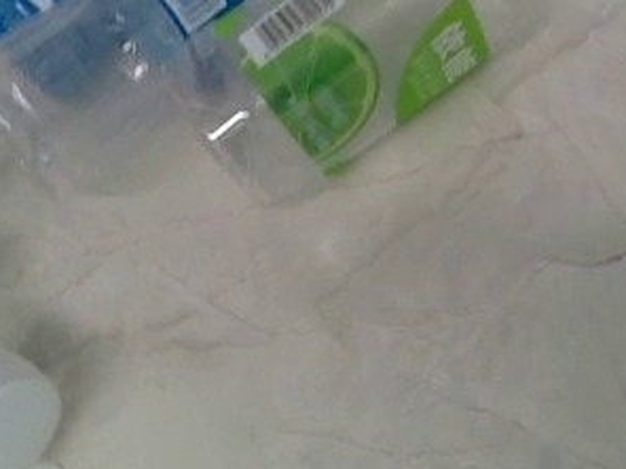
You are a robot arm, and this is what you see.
(1) How far off is point (1, 368) from whoever took this picture? Use a full sentence.
Solution: The camera sees point (1, 368) at a depth of 0.274 m.
(2) From the camera, how far is point (498, 68)? Use a full sentence.
Solution: From the lens, point (498, 68) is about 0.291 m away.
(3) What's the z-distance of point (417, 282) from the camera? Use a full sentence.
Solution: The range from the camera to point (417, 282) is 0.270 m.
(4) I want to know how far point (1, 368) is from point (574, 43). Use a full sentence.
Solution: Taking depth into account, point (1, 368) and point (574, 43) are 0.222 m apart.
(5) Could you tell me how far apart point (142, 349) and point (237, 461) really are? Use a full sentence.
Solution: The Euclidean distance from point (142, 349) to point (237, 461) measures 0.058 m.
(6) depth of point (574, 43)
Use a full sentence.
Solution: Point (574, 43) lies at roughly 0.283 m from the camera.
(7) How long would a straight line from point (498, 68) to point (550, 170) be? Use a full sentence.
Solution: A string stretched from point (498, 68) to point (550, 170) would measure 0.046 m.
(8) Point (237, 461) — depth? Use a full sentence.
Solution: In this image, the depth of point (237, 461) is roughly 0.270 m.
